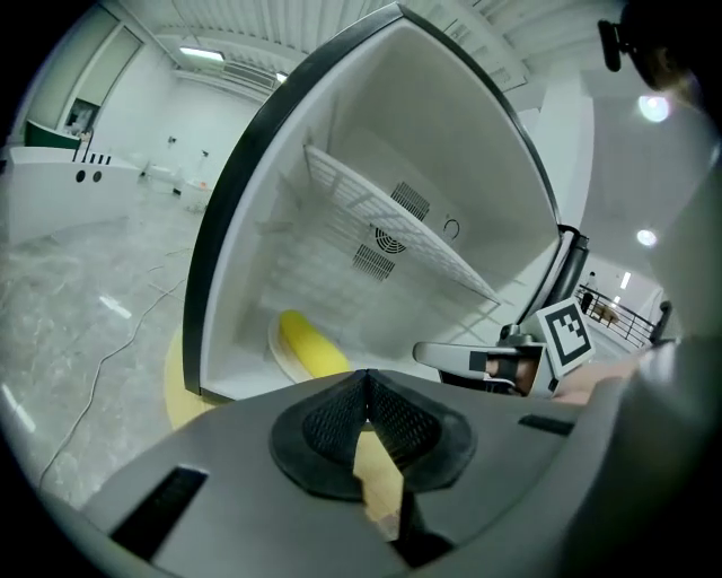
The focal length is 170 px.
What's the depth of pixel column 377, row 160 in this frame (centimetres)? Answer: 27.3 centimetres
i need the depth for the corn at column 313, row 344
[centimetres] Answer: 24.2 centimetres
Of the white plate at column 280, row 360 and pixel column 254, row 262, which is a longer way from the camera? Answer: The white plate at column 280, row 360
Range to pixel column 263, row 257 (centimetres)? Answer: 19.2 centimetres
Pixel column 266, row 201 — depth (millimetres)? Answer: 112 millimetres
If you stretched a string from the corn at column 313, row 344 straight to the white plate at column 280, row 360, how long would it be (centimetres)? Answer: 5.5 centimetres
